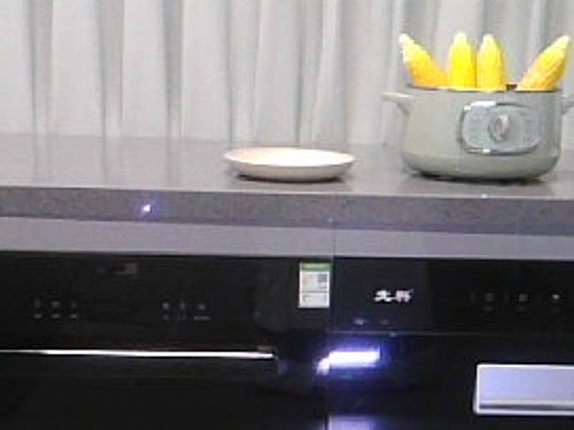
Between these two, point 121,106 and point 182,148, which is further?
point 121,106

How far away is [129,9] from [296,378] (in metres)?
0.85

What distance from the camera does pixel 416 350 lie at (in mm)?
1454

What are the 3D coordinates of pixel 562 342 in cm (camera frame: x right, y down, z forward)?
(38.8, 18.0, 145.8)

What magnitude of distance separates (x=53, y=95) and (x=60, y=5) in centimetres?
16.7

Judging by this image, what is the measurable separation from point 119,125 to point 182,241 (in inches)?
26.43

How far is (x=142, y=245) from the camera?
1.41 m

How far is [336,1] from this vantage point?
6.390 feet

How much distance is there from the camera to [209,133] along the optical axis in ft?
6.63

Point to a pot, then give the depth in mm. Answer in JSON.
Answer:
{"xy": [482, 133], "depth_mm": 1483}

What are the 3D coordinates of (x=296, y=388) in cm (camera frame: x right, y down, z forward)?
(1.4, 24.5, 145.5)

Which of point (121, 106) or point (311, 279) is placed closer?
point (311, 279)

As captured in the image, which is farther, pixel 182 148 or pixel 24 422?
pixel 182 148

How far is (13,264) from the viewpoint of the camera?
1409mm

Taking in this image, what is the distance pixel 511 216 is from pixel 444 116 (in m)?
0.19

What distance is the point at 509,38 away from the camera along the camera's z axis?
200.5cm

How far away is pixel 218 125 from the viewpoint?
202.0 cm

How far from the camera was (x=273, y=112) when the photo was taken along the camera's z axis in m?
2.01
